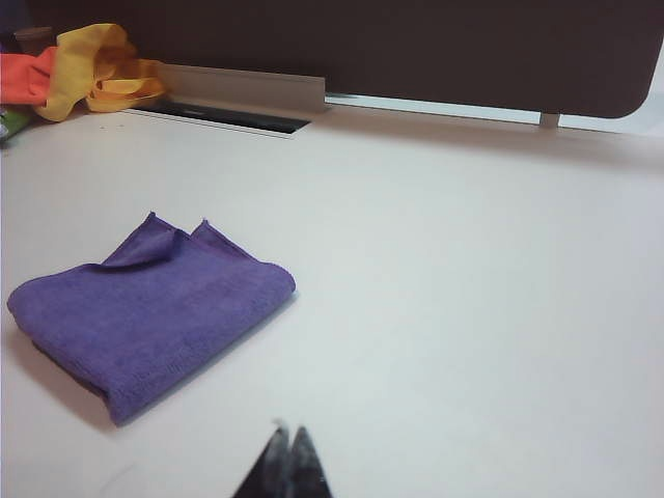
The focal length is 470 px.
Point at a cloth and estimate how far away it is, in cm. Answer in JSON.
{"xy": [146, 317], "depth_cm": 33.9}
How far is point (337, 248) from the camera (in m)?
0.42
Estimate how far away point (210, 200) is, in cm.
51.8
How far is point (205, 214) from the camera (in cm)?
49.3
